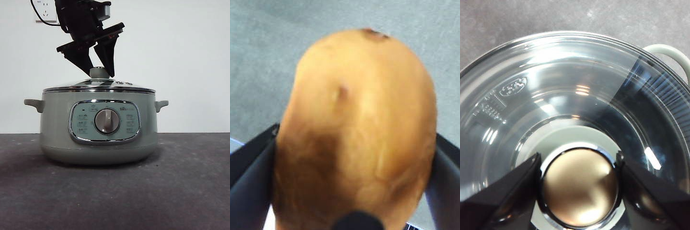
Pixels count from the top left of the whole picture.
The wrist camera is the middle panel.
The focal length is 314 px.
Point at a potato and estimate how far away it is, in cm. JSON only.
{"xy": [356, 134], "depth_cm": 8.6}
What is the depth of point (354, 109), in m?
0.09
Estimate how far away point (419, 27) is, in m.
0.39
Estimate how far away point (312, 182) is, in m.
0.09
